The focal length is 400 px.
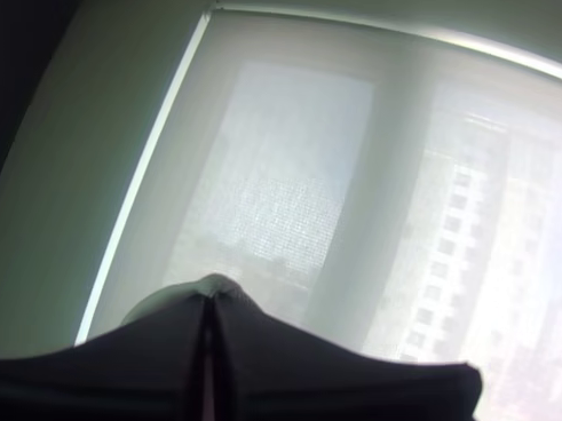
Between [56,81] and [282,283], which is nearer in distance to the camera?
[282,283]

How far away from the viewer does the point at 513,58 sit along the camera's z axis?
744 millimetres

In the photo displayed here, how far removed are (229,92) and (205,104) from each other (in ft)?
0.22

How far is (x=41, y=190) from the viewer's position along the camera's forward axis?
3.283 ft

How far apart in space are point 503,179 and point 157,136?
0.81 m

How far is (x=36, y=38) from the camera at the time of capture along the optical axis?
3.487 feet

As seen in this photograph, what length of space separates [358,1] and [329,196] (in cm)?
48.9

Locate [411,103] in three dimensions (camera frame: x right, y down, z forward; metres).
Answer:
(0.292, -0.228, 0.811)

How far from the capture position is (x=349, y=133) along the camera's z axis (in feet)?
2.73

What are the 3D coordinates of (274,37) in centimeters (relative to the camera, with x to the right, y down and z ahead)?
(-0.5, -43.4, 92.8)

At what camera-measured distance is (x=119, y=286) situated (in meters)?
0.87

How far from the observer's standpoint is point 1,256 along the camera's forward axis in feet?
3.24

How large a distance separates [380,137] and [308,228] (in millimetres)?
245

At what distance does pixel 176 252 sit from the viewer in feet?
2.83

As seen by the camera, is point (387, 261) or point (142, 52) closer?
point (387, 261)

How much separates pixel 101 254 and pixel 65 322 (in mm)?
212

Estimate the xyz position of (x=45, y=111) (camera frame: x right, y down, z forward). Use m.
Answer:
(-0.746, -0.323, 1.077)

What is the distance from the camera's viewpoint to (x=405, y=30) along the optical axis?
0.82 m

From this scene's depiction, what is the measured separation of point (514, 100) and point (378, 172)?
14.64 inches

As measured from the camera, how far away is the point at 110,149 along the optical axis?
3.167 ft
